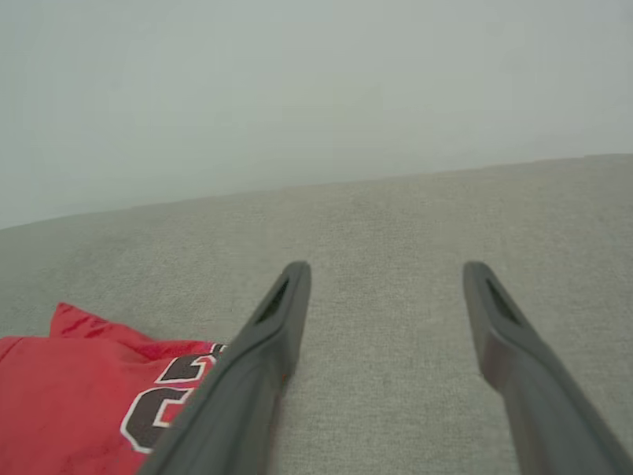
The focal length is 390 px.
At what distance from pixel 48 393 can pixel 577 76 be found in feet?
2.227

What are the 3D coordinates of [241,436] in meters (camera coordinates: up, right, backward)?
(-0.032, -0.012, -0.064)

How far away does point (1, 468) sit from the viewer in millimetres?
236

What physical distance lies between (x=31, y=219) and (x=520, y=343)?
109.3cm

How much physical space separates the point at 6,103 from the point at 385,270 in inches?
31.44

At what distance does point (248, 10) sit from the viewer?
1.871 ft

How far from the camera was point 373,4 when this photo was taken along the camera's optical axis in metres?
0.523

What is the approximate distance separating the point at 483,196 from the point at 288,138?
0.379 meters

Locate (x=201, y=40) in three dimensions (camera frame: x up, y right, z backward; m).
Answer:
(0.294, -0.169, -0.610)

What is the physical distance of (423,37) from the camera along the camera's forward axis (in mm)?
529

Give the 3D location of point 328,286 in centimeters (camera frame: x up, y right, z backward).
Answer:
(-4.2, 1.0, -32.9)

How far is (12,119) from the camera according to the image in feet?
2.569

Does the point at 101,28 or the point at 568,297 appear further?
the point at 101,28

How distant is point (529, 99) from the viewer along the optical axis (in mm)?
536

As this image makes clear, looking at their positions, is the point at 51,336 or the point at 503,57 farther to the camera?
the point at 503,57

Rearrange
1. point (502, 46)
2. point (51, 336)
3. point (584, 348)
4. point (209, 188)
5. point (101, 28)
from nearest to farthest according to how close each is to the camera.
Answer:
point (584, 348) → point (51, 336) → point (502, 46) → point (101, 28) → point (209, 188)

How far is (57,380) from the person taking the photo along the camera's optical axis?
0.268 metres

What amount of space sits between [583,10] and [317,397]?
57.5 cm

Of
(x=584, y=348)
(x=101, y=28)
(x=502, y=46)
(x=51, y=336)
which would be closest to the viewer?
(x=584, y=348)

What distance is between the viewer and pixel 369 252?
1.157ft

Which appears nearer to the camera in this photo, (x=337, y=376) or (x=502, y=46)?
(x=337, y=376)

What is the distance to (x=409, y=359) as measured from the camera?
252 mm

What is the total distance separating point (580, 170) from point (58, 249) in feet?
2.104
